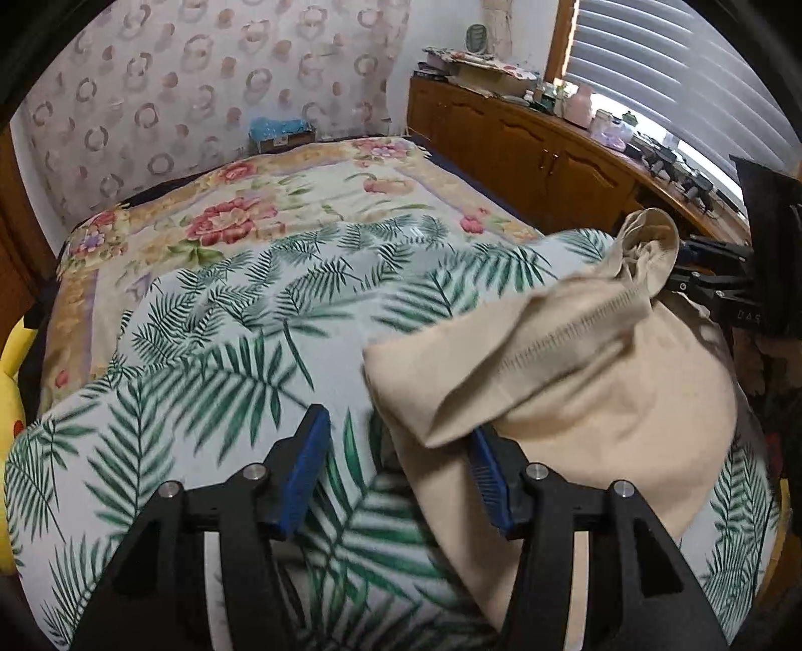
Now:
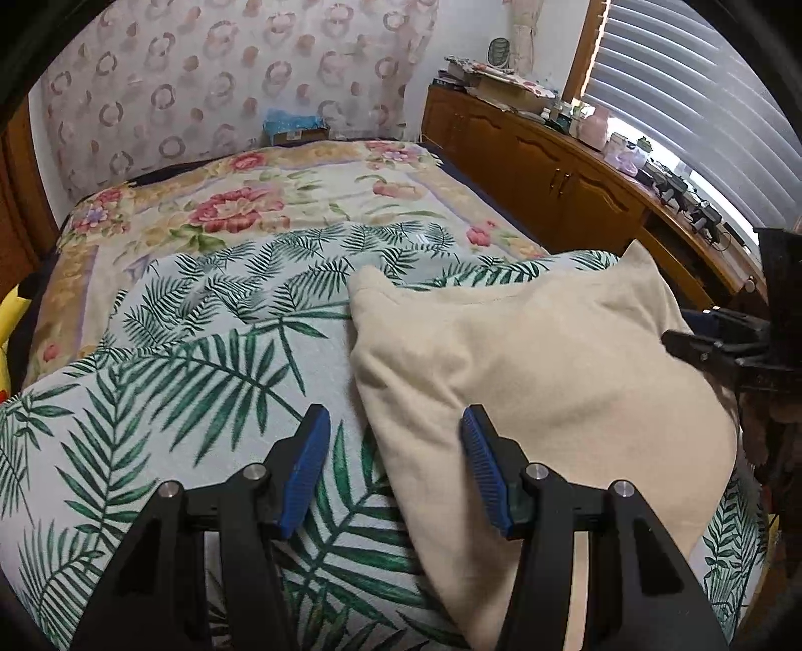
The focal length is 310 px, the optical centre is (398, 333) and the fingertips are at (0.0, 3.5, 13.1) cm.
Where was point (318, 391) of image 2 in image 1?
[326, 386]
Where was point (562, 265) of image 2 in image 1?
[554, 249]
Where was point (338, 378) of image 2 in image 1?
[344, 372]
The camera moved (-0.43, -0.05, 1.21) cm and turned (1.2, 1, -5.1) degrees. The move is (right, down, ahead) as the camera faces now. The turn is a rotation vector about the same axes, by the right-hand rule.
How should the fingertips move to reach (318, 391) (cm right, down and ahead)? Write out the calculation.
Same point in image 1: (326, 386)
Lens distortion: small
With the camera's turn undone = (326, 386) rotated by (-1.2, -1, 5.1) degrees = (315, 386)
Disparity in y = 386 - 391 = -5 px, too small to triangulate
Depth ≈ 13.8 cm
Right of the camera ≈ -3.7 cm
Down from the camera ≈ 2.7 cm
Offset = (right, down, depth) - fingertips = (-3.7, 2.7, 13.8) - (0.0, 3.5, 13.1) = (-3.7, -0.8, 0.7) cm
If I closed now, would that point be between the fingertips? maybe
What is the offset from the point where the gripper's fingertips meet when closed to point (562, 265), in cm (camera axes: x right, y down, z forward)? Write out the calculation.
Same point in image 1: (554, 249)
Lens distortion: too large to triangulate
Depth ≈ 23.9 cm
Right of the camera ≈ 14.3 cm
Down from the camera ≈ -5.9 cm
Offset = (right, down, depth) - fingertips = (14.3, -5.9, 23.9) - (0.0, 3.5, 13.1) = (14.3, -9.4, 10.8) cm
If I closed now, would that point be between the fingertips? no
